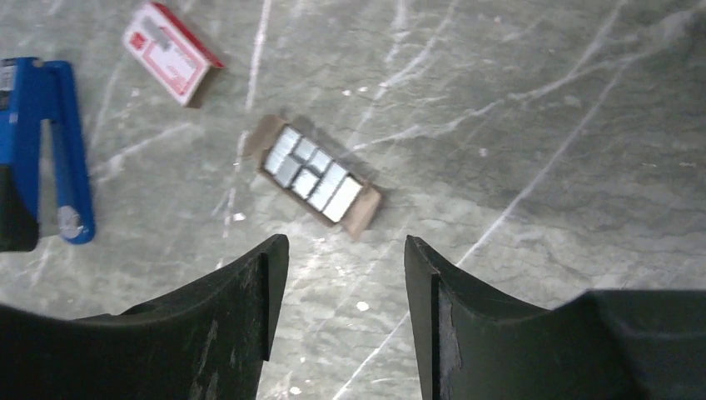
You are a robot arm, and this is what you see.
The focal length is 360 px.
sensor-to-blue stapler distance ... 268 mm
the blue stapler left/right of gripper ... left
left or right from the fingertips to the red-and-white box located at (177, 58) ... left
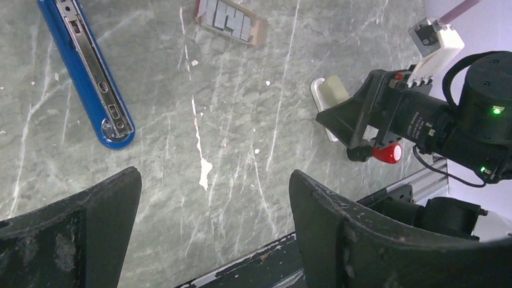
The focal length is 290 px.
sensor-to-blue stapler distance ... 252 mm
the blue stapler left/right of gripper ... left
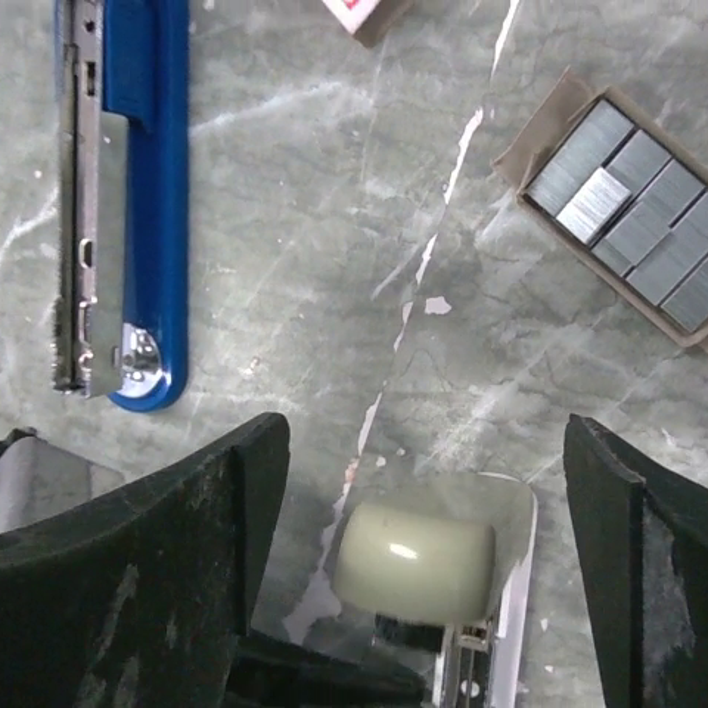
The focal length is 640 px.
sensor-to-blue stapler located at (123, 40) distance ... 199 mm
the blue stapler left/right of gripper ... left
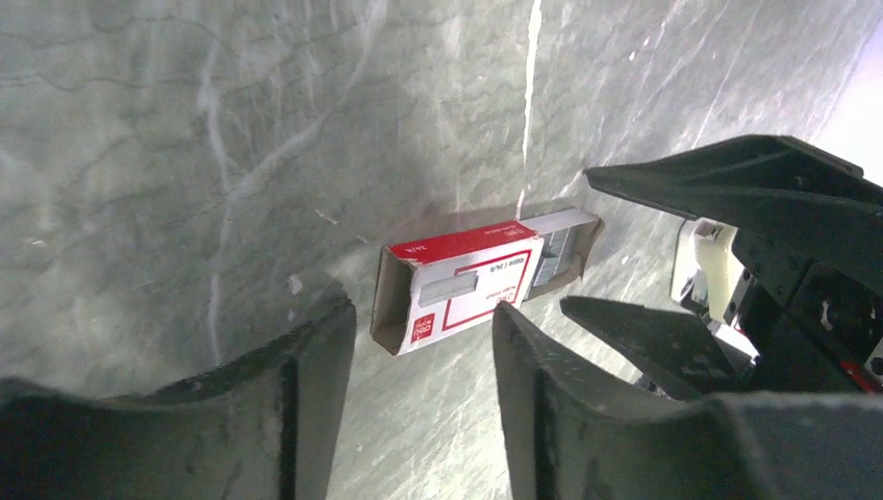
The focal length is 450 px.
sensor-to-red-and-white box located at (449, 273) distance ... 154 mm
